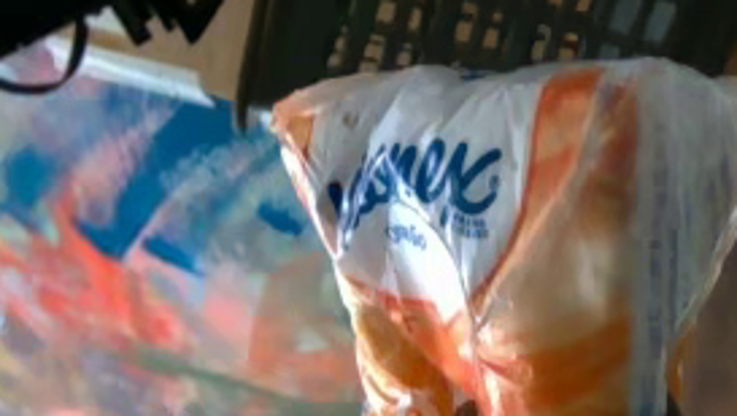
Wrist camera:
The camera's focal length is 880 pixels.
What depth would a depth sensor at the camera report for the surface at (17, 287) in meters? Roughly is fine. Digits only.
1.2
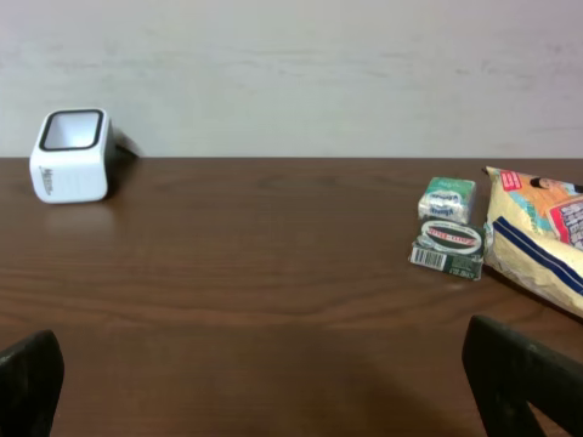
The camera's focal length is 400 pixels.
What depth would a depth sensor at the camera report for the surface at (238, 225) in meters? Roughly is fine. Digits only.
0.4
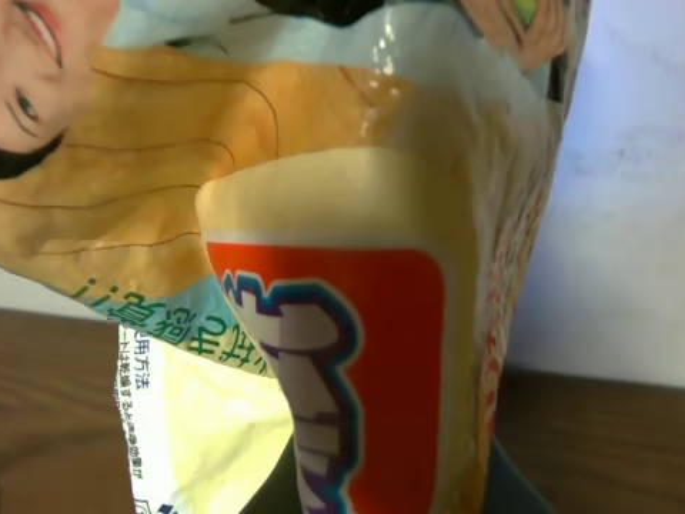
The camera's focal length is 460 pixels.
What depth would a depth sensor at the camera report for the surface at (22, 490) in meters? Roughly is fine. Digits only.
0.3
